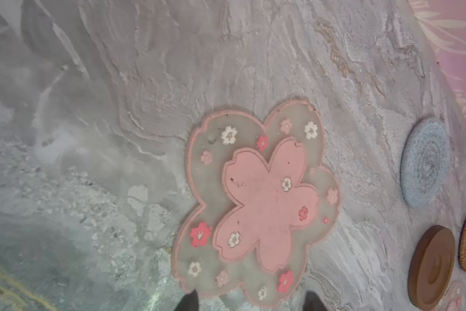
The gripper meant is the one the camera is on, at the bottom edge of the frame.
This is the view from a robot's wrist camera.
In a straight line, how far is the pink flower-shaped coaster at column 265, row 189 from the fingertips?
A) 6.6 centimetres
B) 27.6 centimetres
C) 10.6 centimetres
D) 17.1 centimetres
C

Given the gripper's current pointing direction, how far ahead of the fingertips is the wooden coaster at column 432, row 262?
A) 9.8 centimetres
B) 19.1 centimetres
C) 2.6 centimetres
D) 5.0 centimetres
B

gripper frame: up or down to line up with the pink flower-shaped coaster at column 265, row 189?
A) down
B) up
A

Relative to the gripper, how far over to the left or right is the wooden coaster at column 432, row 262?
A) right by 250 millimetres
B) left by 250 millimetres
A

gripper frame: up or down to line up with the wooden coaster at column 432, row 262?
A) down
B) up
A

